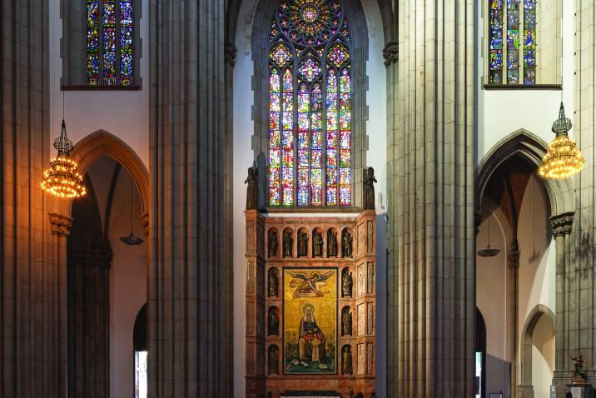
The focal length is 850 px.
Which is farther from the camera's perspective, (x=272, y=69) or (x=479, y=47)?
(x=272, y=69)

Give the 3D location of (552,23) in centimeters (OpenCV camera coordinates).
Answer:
(799, -550, 2659)

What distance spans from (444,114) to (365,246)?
8.50m

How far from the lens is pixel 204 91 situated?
2556 centimetres

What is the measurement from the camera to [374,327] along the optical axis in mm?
31930

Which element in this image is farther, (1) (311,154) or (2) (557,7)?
(1) (311,154)

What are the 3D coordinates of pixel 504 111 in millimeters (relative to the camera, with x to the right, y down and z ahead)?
(6316, -2656, 25905)

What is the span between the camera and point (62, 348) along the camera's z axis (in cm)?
2565

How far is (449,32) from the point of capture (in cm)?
2491

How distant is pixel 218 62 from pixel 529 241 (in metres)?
14.0

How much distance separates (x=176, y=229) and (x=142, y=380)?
520 inches

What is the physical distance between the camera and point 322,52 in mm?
35251

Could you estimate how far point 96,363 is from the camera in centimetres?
3281

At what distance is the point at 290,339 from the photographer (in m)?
33.1

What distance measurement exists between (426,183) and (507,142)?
319 centimetres

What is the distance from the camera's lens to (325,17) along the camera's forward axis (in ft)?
116

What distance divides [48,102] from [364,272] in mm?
13074

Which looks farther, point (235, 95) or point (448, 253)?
point (235, 95)

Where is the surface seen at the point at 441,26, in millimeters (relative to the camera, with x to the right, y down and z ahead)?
(4221, -5078, 24928)

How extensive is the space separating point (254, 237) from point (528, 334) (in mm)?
10975

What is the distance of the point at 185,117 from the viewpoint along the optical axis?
25246mm
